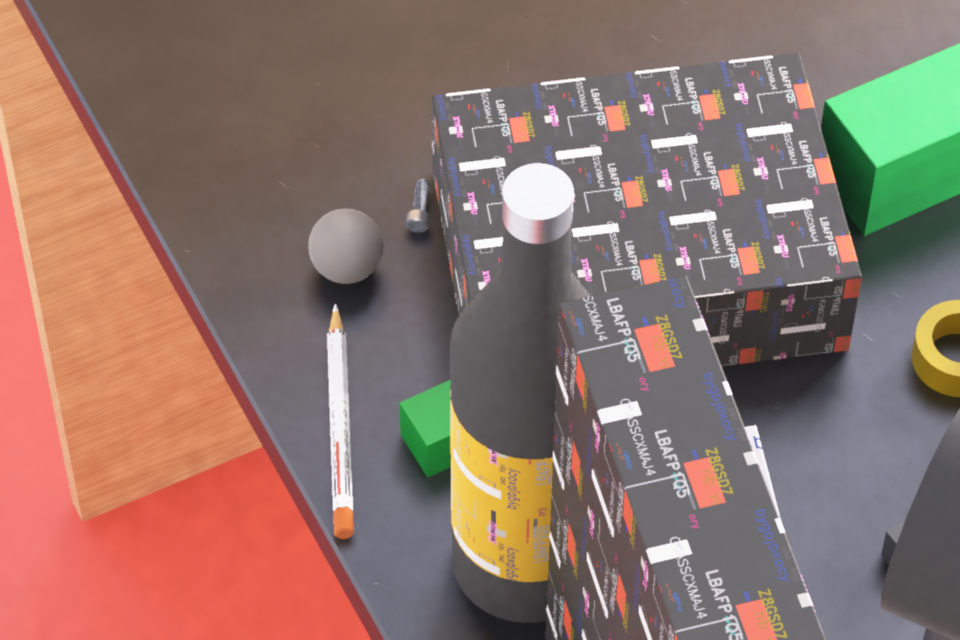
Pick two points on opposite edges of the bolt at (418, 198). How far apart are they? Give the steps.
Actual span: about 3.0 cm
Endpoints: (418, 180), (418, 232)
Apparent span = 232 - 180 = 52 px
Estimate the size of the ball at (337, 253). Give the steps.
Actual span: about 3.9 cm
Endpoints: (319, 272), (371, 220)
Apparent span = sqrt((371 - 319)^2 + (272 - 220)^2) = 74 px
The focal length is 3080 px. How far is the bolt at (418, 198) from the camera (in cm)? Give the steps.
Distance from the camera = focal length * actual span / apparent span = 3080 * 3.0 / 52 = 177.7 cm
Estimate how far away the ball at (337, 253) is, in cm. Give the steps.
Distance from the camera = focal length * actual span / apparent span = 3080 * 3.9 / 74 = 162.3 cm
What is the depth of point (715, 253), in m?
1.576
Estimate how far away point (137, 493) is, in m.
2.335
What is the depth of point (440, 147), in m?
1.620
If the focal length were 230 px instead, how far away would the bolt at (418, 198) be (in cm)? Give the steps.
Distance from the camera = focal length * actual span / apparent span = 230 * 3.0 / 52 = 13.3 cm
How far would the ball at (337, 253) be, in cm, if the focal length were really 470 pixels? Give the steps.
Distance from the camera = focal length * actual span / apparent span = 470 * 3.9 / 74 = 24.8 cm
